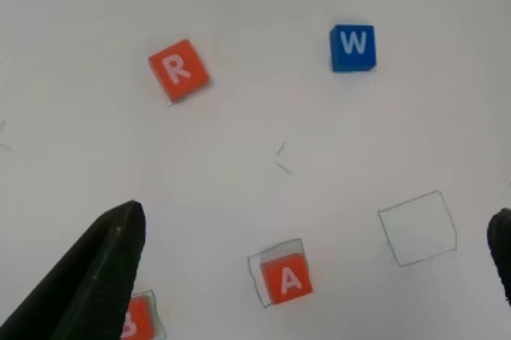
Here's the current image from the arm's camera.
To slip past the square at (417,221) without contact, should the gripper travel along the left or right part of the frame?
left
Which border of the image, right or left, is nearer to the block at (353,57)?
right
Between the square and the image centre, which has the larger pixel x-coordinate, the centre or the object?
the object
